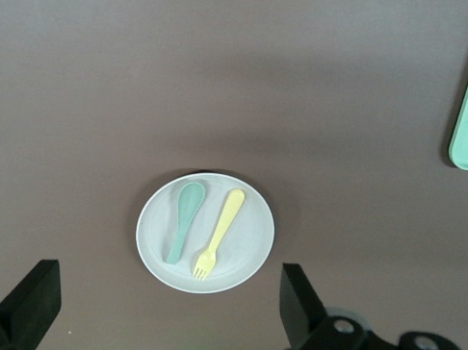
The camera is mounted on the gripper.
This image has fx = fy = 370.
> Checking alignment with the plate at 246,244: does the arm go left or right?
Right, no doubt.
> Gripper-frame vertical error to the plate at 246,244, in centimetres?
The up/down move of the end effector in its own frame that lines it up with the plate at 246,244 is 12.7 centimetres down.
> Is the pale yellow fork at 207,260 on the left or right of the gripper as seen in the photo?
I'd say right.
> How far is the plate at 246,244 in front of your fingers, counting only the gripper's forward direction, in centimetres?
The plate at 246,244: 39.4 centimetres.
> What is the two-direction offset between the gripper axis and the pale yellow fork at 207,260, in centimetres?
It's 2.9 centimetres to the right and 14.8 centimetres down.
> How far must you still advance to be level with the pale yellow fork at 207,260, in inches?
Roughly 15.2 inches.
